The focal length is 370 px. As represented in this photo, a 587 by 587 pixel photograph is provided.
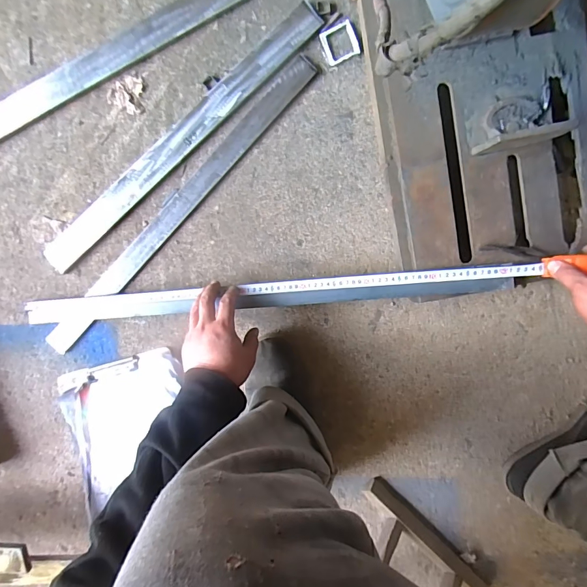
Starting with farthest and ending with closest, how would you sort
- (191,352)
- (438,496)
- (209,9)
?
(438,496) → (209,9) → (191,352)

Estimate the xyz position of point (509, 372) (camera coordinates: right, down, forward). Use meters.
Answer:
(0.365, 0.134, 0.633)

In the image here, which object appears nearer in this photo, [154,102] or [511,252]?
[511,252]

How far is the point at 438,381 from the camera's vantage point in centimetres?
64.1

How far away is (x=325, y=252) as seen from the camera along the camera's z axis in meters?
0.632

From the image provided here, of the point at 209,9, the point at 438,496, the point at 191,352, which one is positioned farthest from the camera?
the point at 438,496

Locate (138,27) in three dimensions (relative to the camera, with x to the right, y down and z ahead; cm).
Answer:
(-24.5, -42.1, 59.2)

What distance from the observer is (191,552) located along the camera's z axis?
19.7 centimetres

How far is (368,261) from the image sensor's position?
62.9 cm

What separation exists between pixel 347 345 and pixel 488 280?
24.0cm

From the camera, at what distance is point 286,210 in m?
0.628

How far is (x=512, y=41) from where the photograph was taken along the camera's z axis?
52.6 cm

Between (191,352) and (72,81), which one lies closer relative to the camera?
(191,352)

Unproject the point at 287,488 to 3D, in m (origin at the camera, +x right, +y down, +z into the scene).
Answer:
(-0.005, 0.148, 0.283)

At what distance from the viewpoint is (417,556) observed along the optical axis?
67.0cm

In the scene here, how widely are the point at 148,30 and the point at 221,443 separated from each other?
63.0 centimetres

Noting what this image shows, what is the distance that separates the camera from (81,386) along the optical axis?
2.178ft

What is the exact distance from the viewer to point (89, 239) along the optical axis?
25.18 inches

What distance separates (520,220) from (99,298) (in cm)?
69.5

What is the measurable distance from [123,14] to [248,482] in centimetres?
71.9

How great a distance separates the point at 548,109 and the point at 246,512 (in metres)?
0.631

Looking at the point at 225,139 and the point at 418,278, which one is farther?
the point at 225,139

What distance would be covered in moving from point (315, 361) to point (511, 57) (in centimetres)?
53.9
